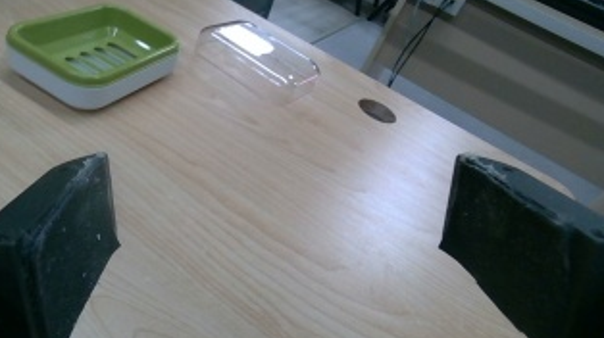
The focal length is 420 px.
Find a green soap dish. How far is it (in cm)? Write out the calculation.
Location: (91, 52)
Opposite edges: (20, 73), (176, 39)
Size in pixels = sqrt((176 - 20)**2 + (73 - 39)**2) = 160 px
Real size ~ 13.5 cm
Depth = focal length * real size / size in pixels = 420 * 13.5 / 160 = 35.4 cm
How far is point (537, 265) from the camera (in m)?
0.073
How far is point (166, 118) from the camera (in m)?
0.357
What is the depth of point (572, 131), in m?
1.357
